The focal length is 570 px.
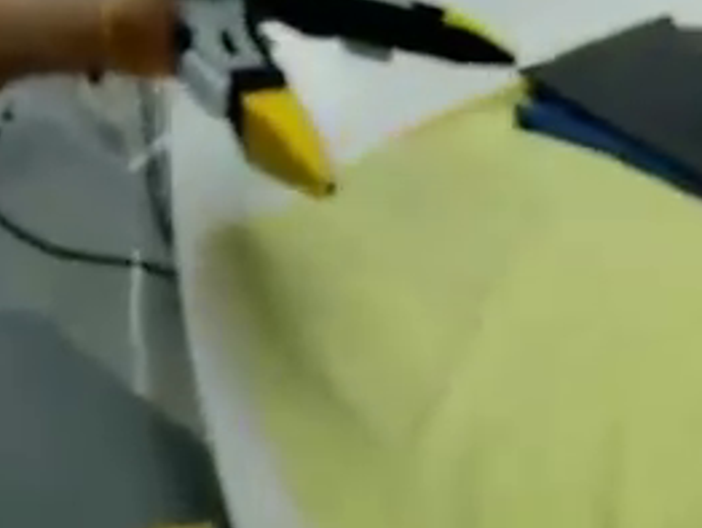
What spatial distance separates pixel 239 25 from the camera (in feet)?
0.78

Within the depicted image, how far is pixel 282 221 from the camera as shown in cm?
36.4

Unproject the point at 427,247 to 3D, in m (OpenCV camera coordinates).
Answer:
(0.039, -0.008, 0.286)

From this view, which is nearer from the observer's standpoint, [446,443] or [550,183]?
[446,443]

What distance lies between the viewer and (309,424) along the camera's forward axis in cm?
23.3

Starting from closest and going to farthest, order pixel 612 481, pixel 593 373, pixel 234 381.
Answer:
pixel 612 481 → pixel 593 373 → pixel 234 381

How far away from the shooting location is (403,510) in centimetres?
18.6

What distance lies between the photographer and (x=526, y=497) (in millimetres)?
169

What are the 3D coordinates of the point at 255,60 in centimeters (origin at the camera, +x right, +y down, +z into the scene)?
(-4.4, -8.3, 22.3)

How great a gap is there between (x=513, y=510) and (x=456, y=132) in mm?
260

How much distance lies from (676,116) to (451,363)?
199 millimetres

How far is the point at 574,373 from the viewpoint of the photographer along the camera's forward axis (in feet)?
0.64

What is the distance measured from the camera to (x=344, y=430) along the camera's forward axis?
0.734ft

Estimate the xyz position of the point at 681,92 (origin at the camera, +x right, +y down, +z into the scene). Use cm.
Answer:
(19.9, -11.1, 29.5)

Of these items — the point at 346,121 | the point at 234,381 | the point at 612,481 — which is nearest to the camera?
the point at 612,481

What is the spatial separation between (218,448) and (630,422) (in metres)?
0.18

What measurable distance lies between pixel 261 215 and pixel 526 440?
250 mm

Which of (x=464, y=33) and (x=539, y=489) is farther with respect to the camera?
(x=464, y=33)

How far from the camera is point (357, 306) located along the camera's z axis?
0.27m

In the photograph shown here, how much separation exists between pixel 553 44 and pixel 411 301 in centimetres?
29.3

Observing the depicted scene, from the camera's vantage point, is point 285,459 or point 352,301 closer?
point 285,459

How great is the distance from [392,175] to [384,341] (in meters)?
0.14

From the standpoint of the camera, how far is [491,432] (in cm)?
19.3
